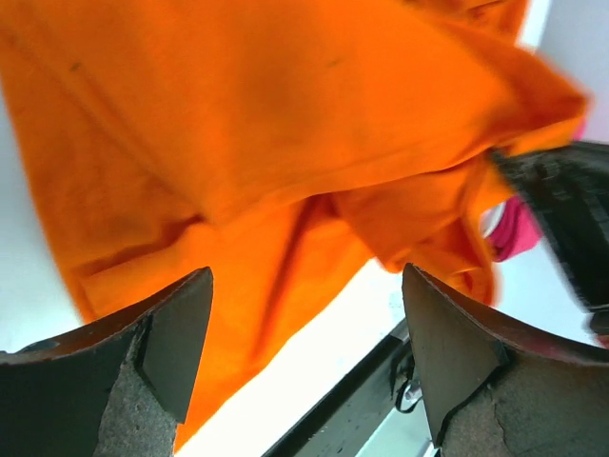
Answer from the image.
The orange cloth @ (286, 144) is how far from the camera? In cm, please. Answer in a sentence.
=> The z-distance from the camera to the orange cloth @ (286, 144) is 15.2 cm.
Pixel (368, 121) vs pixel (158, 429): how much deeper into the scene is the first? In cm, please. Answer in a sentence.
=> Depth-wise, pixel (368, 121) exceeds pixel (158, 429) by 5.3 cm.
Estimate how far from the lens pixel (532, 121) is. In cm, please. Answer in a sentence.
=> From the lens, pixel (532, 121) is about 15.0 cm away.
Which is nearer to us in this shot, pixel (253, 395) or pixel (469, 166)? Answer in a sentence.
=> Depth-wise, of pixel (253, 395) and pixel (469, 166), the nearer is pixel (469, 166).
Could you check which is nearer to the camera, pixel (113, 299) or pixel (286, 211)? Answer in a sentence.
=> Of the two, pixel (113, 299) and pixel (286, 211), the one nearest the camera is pixel (113, 299).
